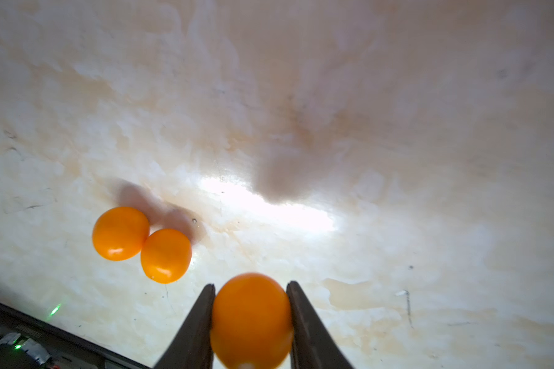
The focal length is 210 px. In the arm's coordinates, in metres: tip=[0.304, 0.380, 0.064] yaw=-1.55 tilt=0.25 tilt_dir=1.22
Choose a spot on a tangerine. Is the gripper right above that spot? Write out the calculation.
Tangerine: at (252, 320)
Where the gripper would land: (250, 294)
Gap right in the image ≈ 0.005 m
Gap up in the image ≈ 0.013 m, after correcting for the viewing angle (in raw pixels, the point is below the landing spot)
Image right, in the arm's axes = (cos(yaw), sin(yaw)) = (cos(-1.55), sin(-1.55)) = (0.021, -1.000)
Image up, in the arm's axes = (-sin(yaw), cos(yaw)) = (1.000, 0.021)
Move = gap right * image right + gap up * image up = 0.005 * (0.021, -1.000) + 0.013 * (1.000, 0.021) = (0.013, -0.005) m
Goal = tip + move = (0.304, 0.380) + (0.013, -0.005) = (0.317, 0.375) m
Length of the move = sqrt(0.013^2 + (-0.005)^2) = 0.014 m
Lined up (within 0.02 m)? 0.014 < 0.02, so yes
